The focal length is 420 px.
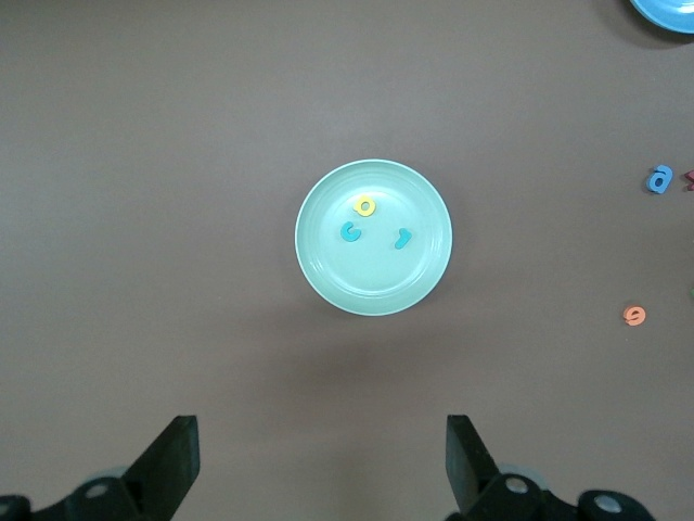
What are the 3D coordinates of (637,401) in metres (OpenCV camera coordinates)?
(0.401, 0.190, 0.582)

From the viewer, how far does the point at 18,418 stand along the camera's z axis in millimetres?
598

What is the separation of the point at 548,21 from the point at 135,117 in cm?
53.2

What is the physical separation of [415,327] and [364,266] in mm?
110

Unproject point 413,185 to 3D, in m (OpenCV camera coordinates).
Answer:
(0.079, -0.100, 0.524)

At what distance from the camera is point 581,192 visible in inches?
21.36

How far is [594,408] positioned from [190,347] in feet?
1.873

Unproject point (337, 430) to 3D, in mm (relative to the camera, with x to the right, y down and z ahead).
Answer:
(-18, 234, 594)

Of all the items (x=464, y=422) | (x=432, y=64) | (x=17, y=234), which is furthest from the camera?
(x=17, y=234)

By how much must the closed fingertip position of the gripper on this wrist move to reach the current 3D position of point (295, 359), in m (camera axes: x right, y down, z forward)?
(-0.065, 0.068, 0.415)

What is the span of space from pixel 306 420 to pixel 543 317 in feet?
1.173

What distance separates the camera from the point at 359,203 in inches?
21.15

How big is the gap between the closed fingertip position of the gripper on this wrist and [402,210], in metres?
0.406

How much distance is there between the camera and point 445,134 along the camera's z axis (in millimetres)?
533

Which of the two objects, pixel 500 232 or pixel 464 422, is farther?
pixel 500 232

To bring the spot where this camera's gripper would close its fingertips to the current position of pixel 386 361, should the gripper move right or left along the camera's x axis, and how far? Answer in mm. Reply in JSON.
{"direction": "right", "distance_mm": 60}

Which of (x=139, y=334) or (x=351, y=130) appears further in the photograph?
(x=139, y=334)

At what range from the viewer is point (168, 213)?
552 mm

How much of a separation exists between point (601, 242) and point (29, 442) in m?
0.847

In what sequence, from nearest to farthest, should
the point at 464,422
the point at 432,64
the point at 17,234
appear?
1. the point at 464,422
2. the point at 432,64
3. the point at 17,234

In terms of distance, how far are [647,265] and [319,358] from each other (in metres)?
0.458

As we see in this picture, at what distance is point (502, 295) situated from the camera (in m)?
0.563

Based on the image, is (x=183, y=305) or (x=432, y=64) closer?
(x=432, y=64)

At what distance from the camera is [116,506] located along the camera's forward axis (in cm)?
9.7

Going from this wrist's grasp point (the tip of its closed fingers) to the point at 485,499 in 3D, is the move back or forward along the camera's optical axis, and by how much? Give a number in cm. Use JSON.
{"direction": "back", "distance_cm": 6.3}

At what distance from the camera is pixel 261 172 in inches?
21.39

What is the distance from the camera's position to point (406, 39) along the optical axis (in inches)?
20.37
